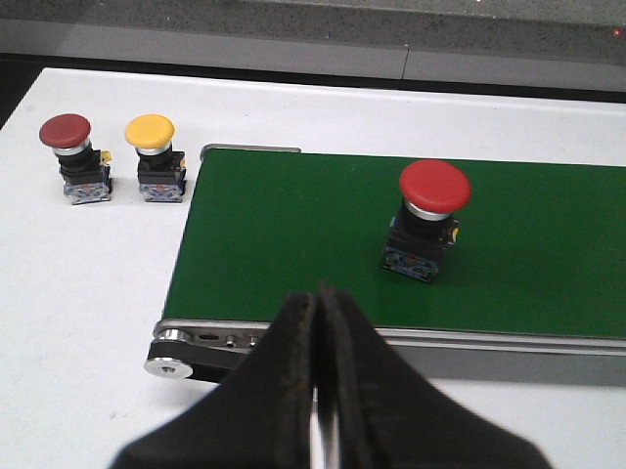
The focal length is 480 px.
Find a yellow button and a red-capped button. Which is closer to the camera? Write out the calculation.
Yellow button: pixel (151, 131), depth ≈ 38.3 cm
Red-capped button: pixel (435, 186), depth ≈ 26.6 cm
Comparison: 26.6 < 38.3
Answer: red-capped button
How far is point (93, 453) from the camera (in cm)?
29.9
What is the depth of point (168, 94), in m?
0.532
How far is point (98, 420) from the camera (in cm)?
31.2
